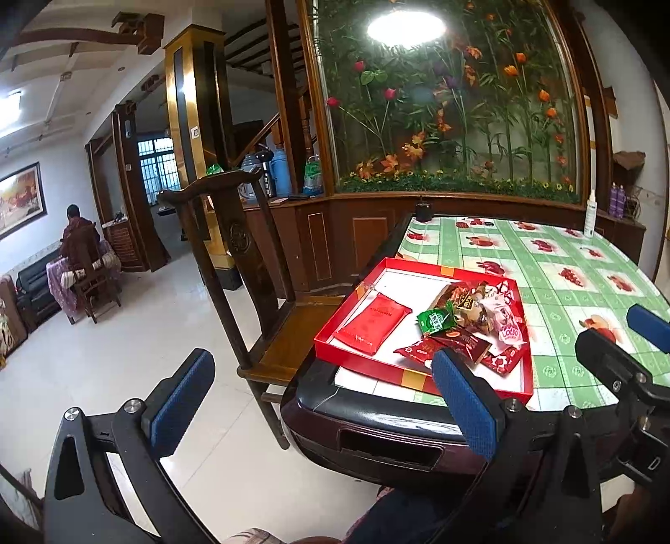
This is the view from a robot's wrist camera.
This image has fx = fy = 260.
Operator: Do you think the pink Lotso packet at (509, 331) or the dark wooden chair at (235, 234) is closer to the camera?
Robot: Going with the pink Lotso packet.
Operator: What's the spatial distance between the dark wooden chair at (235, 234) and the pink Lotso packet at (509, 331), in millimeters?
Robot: About 671 mm apart.
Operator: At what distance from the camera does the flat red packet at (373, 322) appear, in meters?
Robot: About 0.335 m.
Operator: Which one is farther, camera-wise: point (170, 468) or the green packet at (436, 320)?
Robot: Point (170, 468) is further away.
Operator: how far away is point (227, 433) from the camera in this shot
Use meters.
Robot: 0.941 m from the camera.
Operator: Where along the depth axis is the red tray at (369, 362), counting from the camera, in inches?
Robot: Roughly 10.5 in from the viewpoint.
